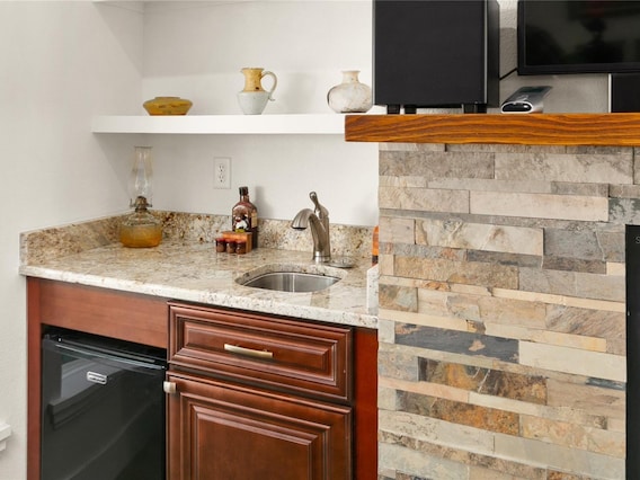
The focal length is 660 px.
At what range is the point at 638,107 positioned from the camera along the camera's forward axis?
1.37 meters

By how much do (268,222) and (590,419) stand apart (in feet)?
4.38

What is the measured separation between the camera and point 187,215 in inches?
100

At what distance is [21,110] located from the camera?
208 cm

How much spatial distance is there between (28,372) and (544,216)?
1.69 m

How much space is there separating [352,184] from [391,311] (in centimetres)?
79

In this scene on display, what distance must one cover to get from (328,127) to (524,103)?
735mm

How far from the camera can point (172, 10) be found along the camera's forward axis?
2.52 m

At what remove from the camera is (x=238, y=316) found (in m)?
1.74

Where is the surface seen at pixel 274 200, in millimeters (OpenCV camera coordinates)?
(-166, -146, 2390)

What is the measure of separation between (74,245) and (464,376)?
1.46 meters

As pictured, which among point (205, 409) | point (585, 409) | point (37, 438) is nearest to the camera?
point (585, 409)

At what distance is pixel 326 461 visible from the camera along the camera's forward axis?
1653mm

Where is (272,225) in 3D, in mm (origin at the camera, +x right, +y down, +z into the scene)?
(-174, -51, 2388)

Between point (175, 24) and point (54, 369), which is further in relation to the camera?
point (175, 24)

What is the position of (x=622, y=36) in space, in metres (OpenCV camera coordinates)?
(0.63, -0.42, 1.36)

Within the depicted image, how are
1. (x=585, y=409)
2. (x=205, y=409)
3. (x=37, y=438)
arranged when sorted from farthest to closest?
(x=37, y=438), (x=205, y=409), (x=585, y=409)

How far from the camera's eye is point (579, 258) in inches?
53.7

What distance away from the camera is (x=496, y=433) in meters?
1.46

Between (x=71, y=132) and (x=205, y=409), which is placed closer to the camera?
(x=205, y=409)

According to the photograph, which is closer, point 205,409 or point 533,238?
point 533,238

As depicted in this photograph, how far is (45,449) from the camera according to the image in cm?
213

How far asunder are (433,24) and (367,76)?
2.75ft
